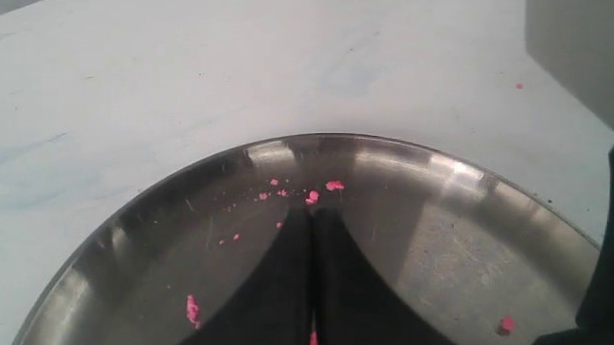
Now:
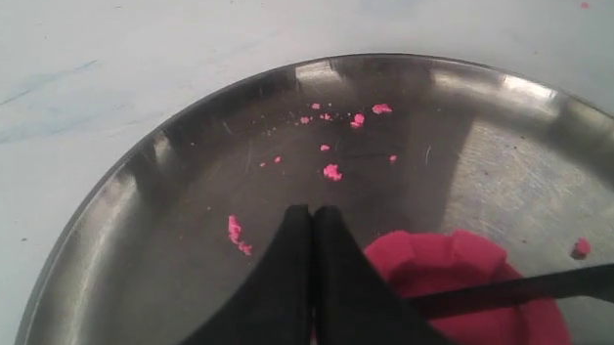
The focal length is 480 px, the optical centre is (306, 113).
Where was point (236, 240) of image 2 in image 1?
[193, 320]
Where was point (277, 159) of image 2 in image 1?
[235, 236]
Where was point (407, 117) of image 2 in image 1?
[357, 195]
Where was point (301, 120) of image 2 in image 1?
[260, 196]
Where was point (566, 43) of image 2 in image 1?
[500, 123]
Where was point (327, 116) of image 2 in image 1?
[283, 192]
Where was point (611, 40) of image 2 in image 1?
[540, 121]
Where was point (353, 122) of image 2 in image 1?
[308, 199]
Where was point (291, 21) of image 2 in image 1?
[254, 95]
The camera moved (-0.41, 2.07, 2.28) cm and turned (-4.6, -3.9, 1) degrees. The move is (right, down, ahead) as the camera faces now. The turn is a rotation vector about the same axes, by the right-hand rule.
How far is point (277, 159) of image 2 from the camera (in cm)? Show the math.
In image 1: (235, 236)
Lens distortion: small
Without the rotation = (235, 236) rotated by (4.6, 3.9, -1) degrees = (271, 196)
Shift in y = 196 - 159 = 37 px
Pixels from centre = 196 - 113 = 83 px
Depth = (focal length * move down - pixels from centre * move ahead) / shift = (480 * 2.07 - 83 * 2.28) / 37 = (993.6 - 189.24) / 37 = 804.36 / 37 = 21.7 cm
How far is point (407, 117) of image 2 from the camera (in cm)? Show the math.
In image 1: (357, 195)
Lens distortion: small
Without the rotation = (357, 195) rotated by (4.6, 3.9, -1) degrees = (391, 155)
Shift in y = 155 - 117 = 38 px
Pixels from centre = 155 - 113 = 42 px
Depth = (focal length * move down - pixels from centre * move ahead) / shift = (480 * 2.07 - 42 * 2.28) / 38 = (993.6 - 95.76) / 38 = 897.84 / 38 = 23.6 cm
